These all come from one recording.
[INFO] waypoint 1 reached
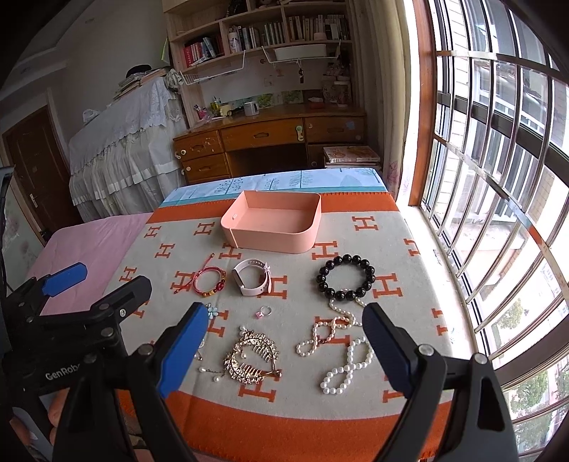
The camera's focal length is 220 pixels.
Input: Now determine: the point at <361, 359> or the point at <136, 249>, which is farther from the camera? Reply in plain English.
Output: Of the point at <361, 359> and the point at <136, 249>, the one sitting further away is the point at <136, 249>.
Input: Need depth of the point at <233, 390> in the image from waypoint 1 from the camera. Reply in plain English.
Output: The range from the camera to the point at <233, 390> in the image from waypoint 1 is 22.2 centimetres.
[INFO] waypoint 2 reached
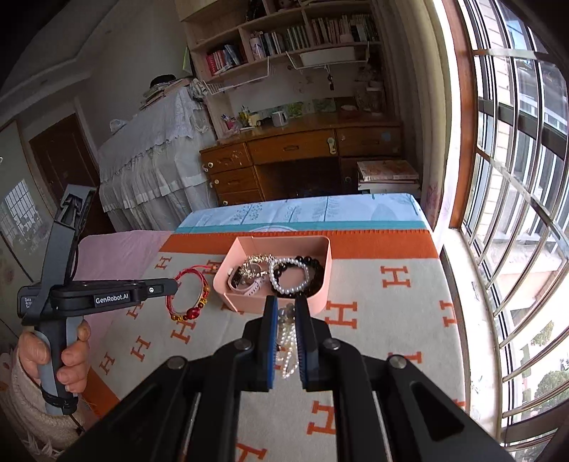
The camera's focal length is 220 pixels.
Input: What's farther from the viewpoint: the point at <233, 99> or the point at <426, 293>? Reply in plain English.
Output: Of the point at <233, 99> and the point at <426, 293>, the one sitting further away is the point at <233, 99>.
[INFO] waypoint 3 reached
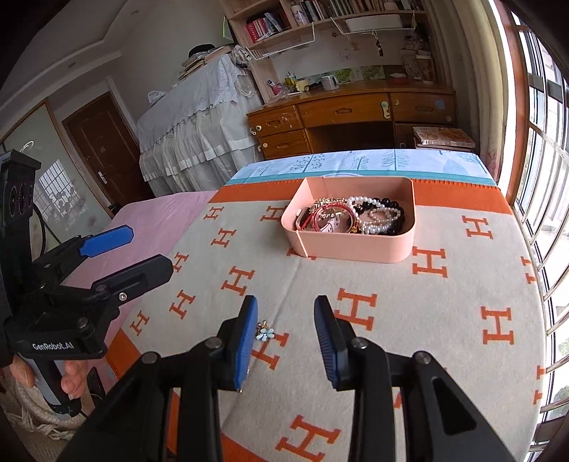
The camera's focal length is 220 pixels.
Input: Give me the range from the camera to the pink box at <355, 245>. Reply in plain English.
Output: The distance from the camera to the pink box at <355, 245> is 24.4 centimetres.
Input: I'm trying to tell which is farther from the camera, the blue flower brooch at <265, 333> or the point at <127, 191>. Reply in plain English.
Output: Of the blue flower brooch at <265, 333> and the point at <127, 191>, the one farther from the camera is the point at <127, 191>.
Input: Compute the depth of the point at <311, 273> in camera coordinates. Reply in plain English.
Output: The distance between the lens and the point at <311, 273> is 27.6 centimetres.
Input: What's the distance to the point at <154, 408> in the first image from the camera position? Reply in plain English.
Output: The range from the camera to the point at <154, 408> in the first image is 4.3 centimetres.
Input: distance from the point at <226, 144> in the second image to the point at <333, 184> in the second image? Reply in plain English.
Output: The point at <226, 144> in the second image and the point at <333, 184> in the second image are 75.0 centimetres apart.
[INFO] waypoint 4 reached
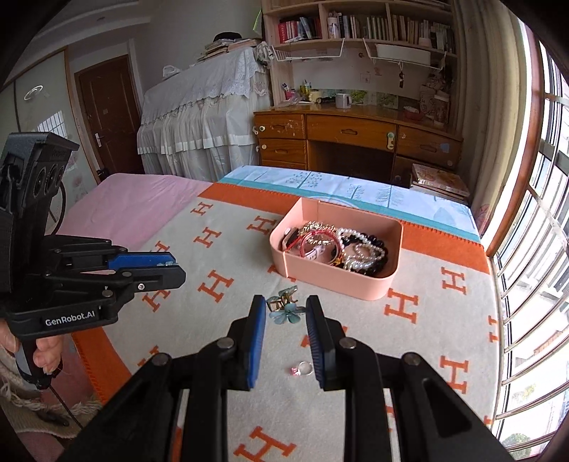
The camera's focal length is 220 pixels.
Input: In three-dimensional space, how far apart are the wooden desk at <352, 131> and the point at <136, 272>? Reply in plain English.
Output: A string stretched from the wooden desk at <352, 131> to the point at <136, 272> would measure 112.4 centimetres.
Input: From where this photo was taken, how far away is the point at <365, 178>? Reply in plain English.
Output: Along the camera's viewing axis, the point at <365, 178> is 137.1 centimetres out.
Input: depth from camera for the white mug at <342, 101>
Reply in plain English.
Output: Measured from the camera, the white mug at <342, 101> is 98.3 centimetres away.
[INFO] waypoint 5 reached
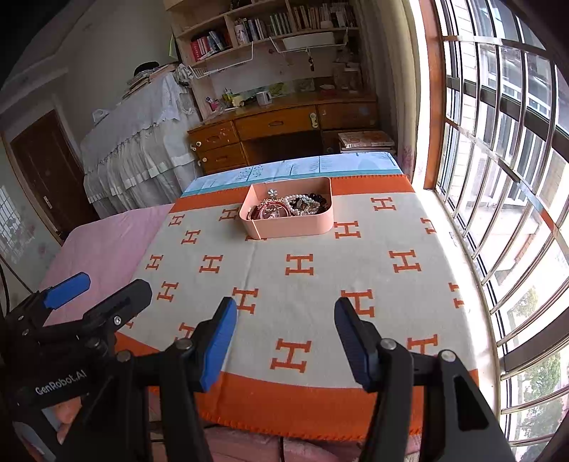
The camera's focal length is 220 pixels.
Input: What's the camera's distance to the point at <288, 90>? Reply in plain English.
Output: Looking through the camera, the point at <288, 90> is about 135.8 centimetres away.
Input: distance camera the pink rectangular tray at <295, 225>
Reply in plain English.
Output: The depth at the pink rectangular tray at <295, 225> is 38.1 centimetres.
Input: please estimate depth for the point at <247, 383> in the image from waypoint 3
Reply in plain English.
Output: The point at <247, 383> in the image from waypoint 3 sits 19.9 centimetres from the camera.
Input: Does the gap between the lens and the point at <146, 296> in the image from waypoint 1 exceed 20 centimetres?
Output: no
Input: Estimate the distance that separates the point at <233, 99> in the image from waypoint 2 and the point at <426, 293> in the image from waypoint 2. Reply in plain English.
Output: The distance from the point at <233, 99> in the image from waypoint 2 to the point at <426, 293> in the image from waypoint 2 is 175.7 centimetres.
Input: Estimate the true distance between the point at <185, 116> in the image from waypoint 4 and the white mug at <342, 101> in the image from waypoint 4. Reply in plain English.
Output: distance from the point at <185, 116> in the image from waypoint 4 to the white mug at <342, 101> in the image from waypoint 4 is roughly 113.9 centimetres
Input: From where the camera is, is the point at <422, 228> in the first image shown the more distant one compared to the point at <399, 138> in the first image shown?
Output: yes
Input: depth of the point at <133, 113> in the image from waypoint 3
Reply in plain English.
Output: From where the picture was taken, the point at <133, 113> in the image from waypoint 3 is about 210.8 centimetres away.
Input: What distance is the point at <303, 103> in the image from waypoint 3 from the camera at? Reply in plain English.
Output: Relative to the camera, the point at <303, 103> in the image from waypoint 3 sits at a depth of 97.7 centimetres.
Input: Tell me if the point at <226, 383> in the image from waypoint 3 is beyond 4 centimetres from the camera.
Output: yes
